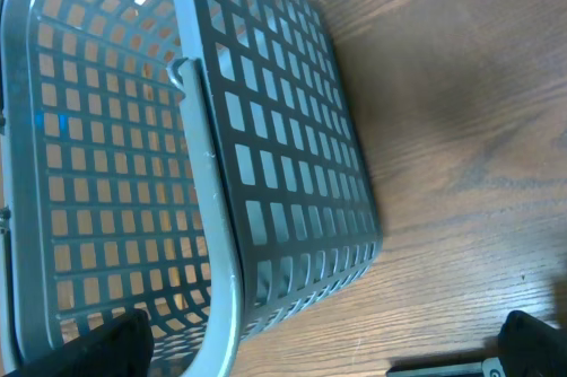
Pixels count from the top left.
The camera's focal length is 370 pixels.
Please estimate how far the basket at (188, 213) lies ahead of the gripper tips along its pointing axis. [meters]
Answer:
Around 0.302m forward.
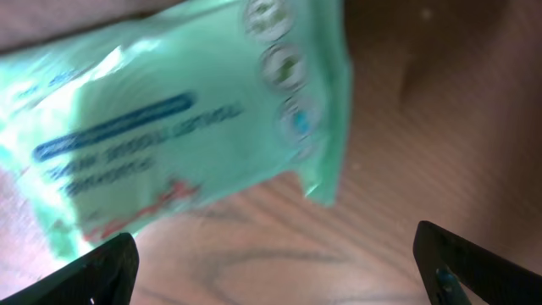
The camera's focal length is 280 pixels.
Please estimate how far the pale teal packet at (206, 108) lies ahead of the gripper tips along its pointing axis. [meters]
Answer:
Around 0.038m forward.
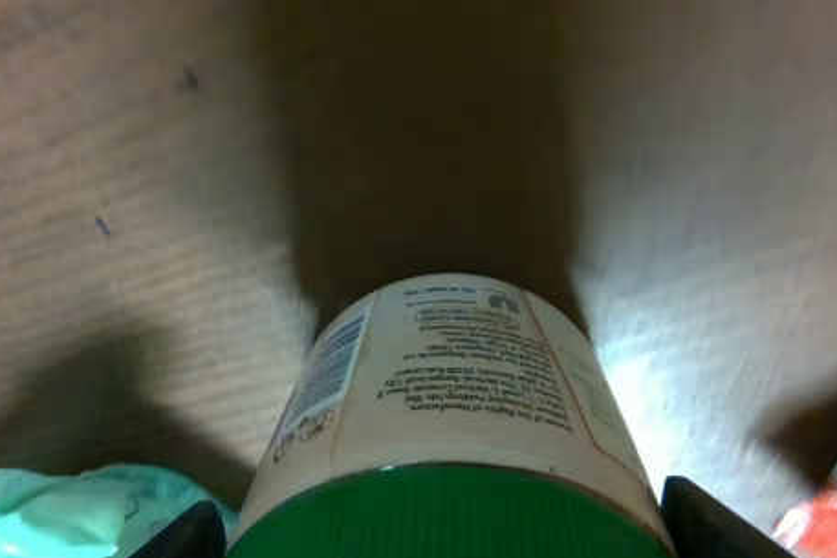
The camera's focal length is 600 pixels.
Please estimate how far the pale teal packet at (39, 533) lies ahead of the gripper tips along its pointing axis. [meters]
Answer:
Around 0.017m forward.
